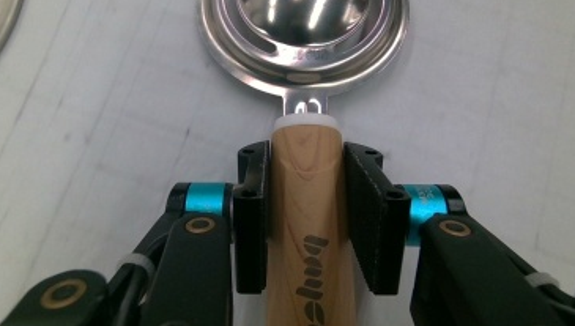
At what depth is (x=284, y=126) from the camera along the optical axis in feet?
0.291

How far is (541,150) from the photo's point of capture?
0.118 metres

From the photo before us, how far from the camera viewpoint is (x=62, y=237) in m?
0.106

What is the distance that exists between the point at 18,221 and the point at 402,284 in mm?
122

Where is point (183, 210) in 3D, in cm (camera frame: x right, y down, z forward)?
(-2.3, 1.0, 7.4)

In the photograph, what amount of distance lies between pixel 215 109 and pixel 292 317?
0.070 metres

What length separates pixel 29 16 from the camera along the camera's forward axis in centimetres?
11.6

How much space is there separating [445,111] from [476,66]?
0.021 meters

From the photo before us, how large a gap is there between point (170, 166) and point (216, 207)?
0.046 m

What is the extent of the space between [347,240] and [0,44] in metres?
0.131

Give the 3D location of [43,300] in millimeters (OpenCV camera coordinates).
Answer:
(-36, 20, 49)

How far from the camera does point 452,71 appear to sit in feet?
0.397

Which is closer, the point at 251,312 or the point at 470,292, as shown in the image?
the point at 470,292

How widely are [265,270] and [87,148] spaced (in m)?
0.076

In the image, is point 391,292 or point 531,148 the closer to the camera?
point 391,292

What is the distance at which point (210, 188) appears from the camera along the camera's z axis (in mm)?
75

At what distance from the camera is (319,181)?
0.083 meters

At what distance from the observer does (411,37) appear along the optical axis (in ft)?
0.401

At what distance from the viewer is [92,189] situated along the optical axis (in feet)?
0.355

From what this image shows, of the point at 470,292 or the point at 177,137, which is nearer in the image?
the point at 470,292

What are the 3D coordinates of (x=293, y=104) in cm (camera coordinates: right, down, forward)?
(0.2, -1.7, 9.8)

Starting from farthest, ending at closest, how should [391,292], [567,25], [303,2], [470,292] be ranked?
[567,25]
[303,2]
[391,292]
[470,292]

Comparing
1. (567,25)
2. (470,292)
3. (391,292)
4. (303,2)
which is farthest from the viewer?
(567,25)
